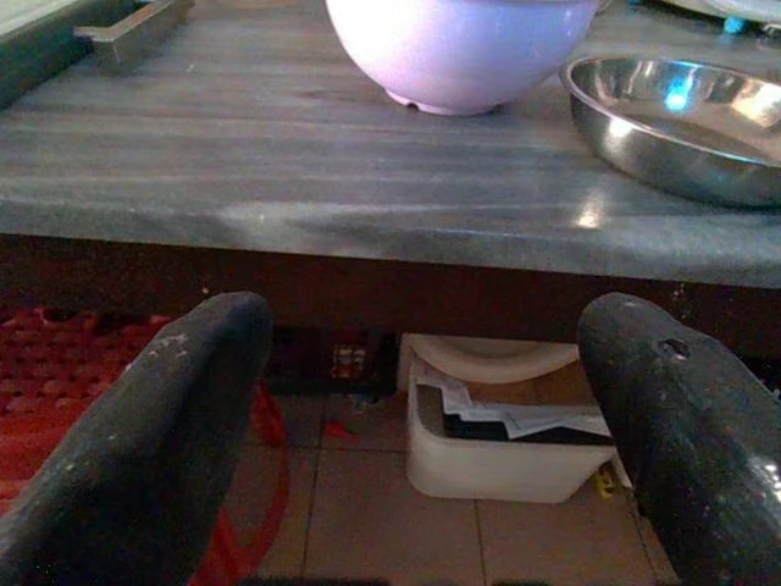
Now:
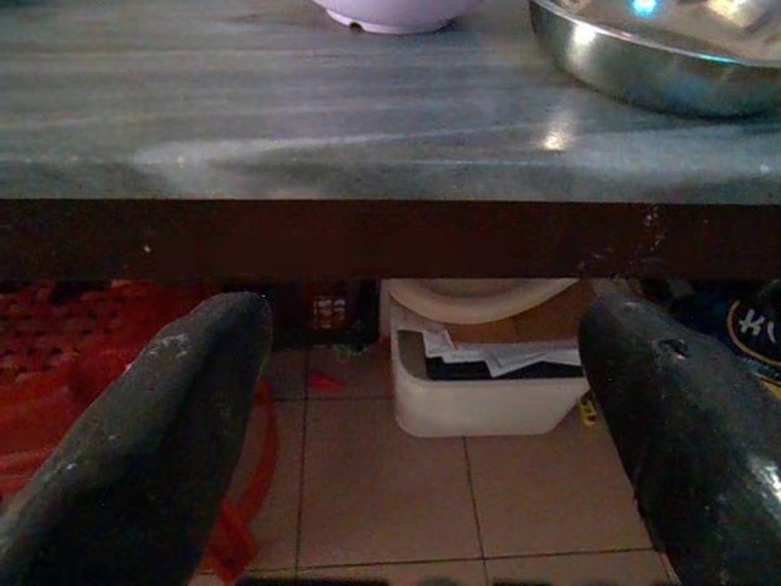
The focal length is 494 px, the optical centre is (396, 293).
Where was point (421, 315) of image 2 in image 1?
[441, 371]
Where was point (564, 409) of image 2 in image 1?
[581, 478]
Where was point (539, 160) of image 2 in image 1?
[579, 237]
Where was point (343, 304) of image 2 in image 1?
[363, 355]
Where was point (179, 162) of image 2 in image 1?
[260, 220]
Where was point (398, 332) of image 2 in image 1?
[417, 386]
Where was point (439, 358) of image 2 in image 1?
[457, 415]
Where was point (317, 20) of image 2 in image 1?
[378, 98]
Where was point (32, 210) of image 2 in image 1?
[123, 251]
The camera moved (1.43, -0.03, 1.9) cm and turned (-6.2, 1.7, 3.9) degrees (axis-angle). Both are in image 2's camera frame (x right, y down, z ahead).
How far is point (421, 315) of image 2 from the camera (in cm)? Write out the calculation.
In image 1: (441, 371)
Lens distortion: small
Without the rotation = (441, 371) rotated by (6.2, -1.7, -3.9) degrees = (429, 314)
Disparity in x = 429 - 421 = 8 px, too small to triangulate
Depth ~ 70.3 cm
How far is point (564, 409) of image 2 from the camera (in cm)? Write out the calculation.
In image 1: (581, 478)
Lens distortion: small
Without the rotation = (581, 478) rotated by (6.2, -1.7, -3.9) degrees = (569, 406)
Disparity in x = 569 - 564 = 5 px, too small to triangulate
Depth ~ 81.8 cm
